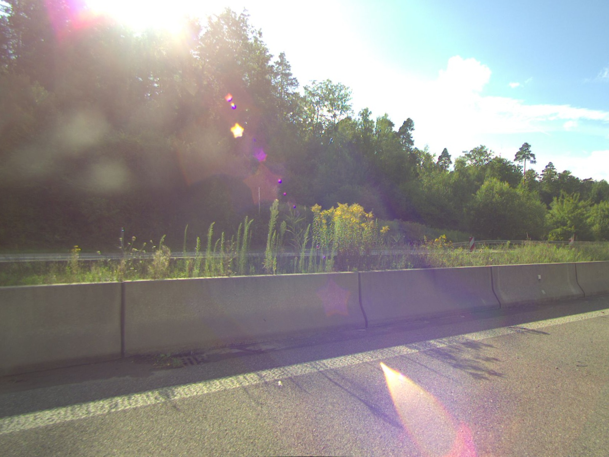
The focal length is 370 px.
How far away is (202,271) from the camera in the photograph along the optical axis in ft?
17.7

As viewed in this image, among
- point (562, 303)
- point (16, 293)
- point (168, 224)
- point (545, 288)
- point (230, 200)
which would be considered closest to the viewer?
point (16, 293)

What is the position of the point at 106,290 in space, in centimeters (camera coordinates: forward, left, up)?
(438, 229, -69)

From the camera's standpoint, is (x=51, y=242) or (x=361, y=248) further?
(x=51, y=242)

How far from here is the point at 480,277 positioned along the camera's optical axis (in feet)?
25.4

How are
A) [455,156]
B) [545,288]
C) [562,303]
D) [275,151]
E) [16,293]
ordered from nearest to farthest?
1. [16,293]
2. [562,303]
3. [545,288]
4. [275,151]
5. [455,156]

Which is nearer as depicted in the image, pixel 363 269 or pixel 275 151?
pixel 363 269

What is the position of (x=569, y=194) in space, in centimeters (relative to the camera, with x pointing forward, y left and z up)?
(5386, -3850, 477)

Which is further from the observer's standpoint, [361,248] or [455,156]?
[455,156]

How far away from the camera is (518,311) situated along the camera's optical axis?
7024 millimetres

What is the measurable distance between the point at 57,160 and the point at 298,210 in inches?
790

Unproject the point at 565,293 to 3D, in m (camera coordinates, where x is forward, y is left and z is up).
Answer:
(9.10, -6.42, -1.52)

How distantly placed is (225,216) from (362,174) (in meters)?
30.7

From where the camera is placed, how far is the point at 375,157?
59.0 m

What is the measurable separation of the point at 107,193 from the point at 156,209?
307 centimetres

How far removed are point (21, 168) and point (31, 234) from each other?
140 inches

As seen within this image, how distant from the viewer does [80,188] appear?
77.9 ft

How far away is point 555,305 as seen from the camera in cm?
766

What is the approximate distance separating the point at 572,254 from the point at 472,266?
4.89m

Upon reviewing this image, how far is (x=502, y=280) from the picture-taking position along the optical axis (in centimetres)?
813

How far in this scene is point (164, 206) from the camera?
26.4m

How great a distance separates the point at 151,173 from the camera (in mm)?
25996

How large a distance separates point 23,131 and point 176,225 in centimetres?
978
